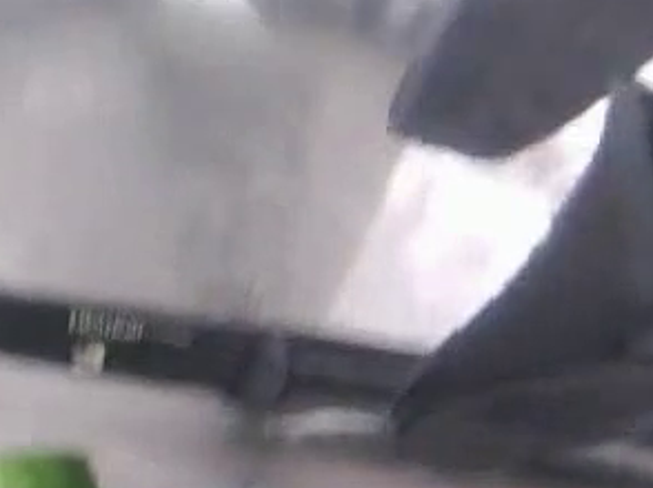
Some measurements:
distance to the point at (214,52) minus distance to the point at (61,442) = 6 cm.
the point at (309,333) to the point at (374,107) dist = 7 cm.
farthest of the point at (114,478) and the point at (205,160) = The point at (205,160).
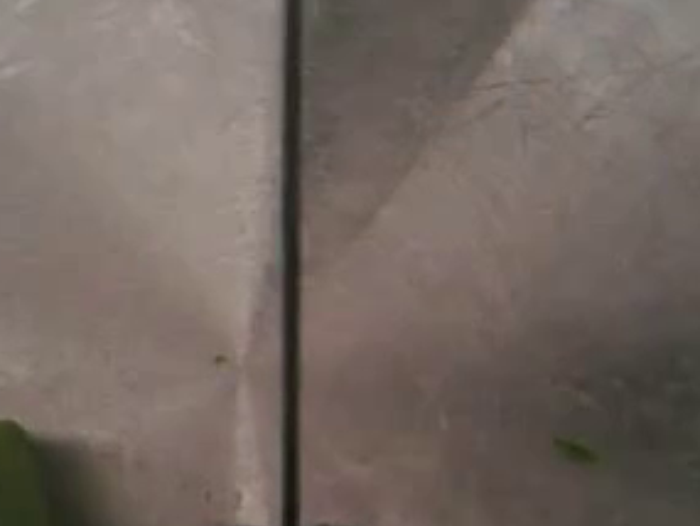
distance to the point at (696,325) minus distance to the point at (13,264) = -4 cm.
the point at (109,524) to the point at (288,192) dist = 7 cm.
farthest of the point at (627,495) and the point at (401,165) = The point at (401,165).
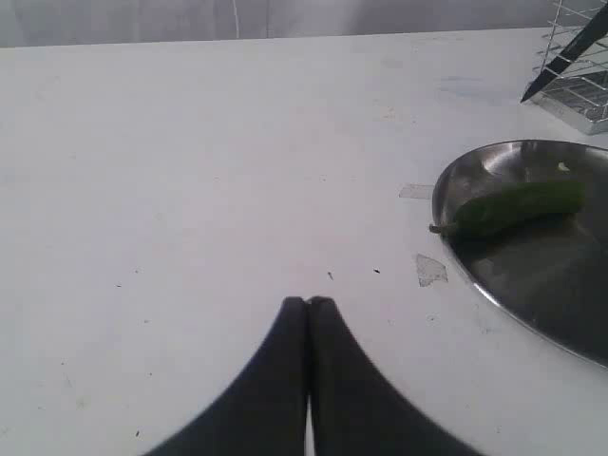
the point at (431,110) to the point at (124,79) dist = 36 cm.
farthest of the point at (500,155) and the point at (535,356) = The point at (500,155).
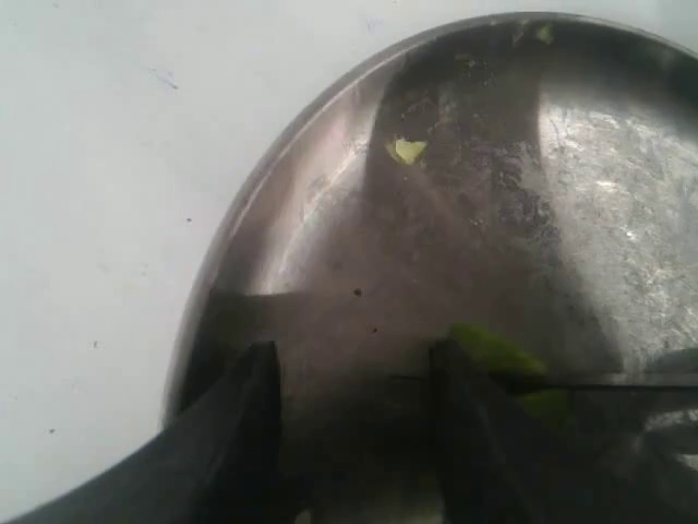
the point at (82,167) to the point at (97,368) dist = 5 cm.
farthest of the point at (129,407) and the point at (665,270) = The point at (665,270).
